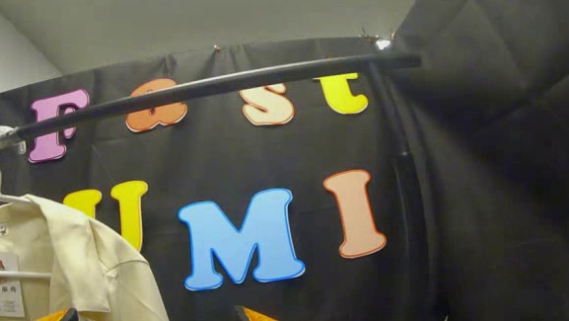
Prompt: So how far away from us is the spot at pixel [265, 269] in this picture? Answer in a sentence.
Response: The distance between the lens and the spot at pixel [265, 269] is 0.848 meters.

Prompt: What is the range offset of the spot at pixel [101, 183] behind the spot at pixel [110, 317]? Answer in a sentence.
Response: How much farther the spot at pixel [101, 183] is than the spot at pixel [110, 317] from the camera: 0.642 meters.

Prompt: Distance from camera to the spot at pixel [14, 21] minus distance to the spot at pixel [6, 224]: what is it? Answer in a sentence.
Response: The depth of the spot at pixel [14, 21] minus the depth of the spot at pixel [6, 224] comes out to 1.410 meters.

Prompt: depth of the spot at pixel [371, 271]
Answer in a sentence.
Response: The spot at pixel [371, 271] lies at roughly 0.886 meters from the camera.

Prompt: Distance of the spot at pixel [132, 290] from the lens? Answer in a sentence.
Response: Seen from the camera, the spot at pixel [132, 290] lies at a depth of 0.306 meters.

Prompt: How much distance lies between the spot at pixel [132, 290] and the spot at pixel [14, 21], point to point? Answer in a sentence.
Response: The real-world distance between the spot at pixel [132, 290] and the spot at pixel [14, 21] is approximately 2.831 meters.

